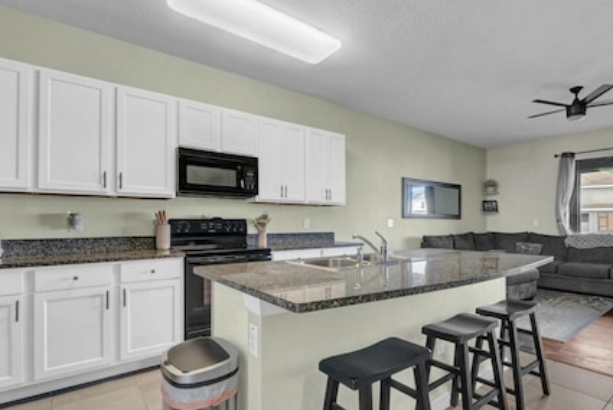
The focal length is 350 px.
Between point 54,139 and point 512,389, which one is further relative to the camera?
point 54,139

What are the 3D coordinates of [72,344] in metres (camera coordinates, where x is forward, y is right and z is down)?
(2.48, -1.52, 0.95)

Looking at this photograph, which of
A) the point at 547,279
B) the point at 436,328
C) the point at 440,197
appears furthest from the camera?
the point at 440,197

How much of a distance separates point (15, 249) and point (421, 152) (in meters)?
5.12

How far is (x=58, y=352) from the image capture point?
7.99 feet

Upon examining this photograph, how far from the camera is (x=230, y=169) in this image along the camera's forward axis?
11.4 ft

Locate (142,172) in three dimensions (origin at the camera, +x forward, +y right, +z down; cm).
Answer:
(312, -131, -24)

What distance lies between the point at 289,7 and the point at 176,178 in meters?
1.66

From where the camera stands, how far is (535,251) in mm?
5326

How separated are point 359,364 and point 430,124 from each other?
4.89 m

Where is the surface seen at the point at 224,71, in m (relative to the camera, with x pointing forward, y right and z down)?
(3.83, -0.78, -1.33)

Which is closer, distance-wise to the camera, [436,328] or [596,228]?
[436,328]

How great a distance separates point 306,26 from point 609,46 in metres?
2.61

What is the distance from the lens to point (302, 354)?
1.42 meters

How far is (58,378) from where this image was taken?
2473 millimetres

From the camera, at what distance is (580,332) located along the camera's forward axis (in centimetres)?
305

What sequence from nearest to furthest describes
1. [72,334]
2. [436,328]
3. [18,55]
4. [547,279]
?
[436,328] < [72,334] < [18,55] < [547,279]

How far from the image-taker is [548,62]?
10.3 feet

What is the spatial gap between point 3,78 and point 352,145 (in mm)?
3371

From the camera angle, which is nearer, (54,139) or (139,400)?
(139,400)

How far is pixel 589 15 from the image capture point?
2404 millimetres

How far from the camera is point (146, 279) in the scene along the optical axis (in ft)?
8.99

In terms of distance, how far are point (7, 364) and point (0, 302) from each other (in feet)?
1.27
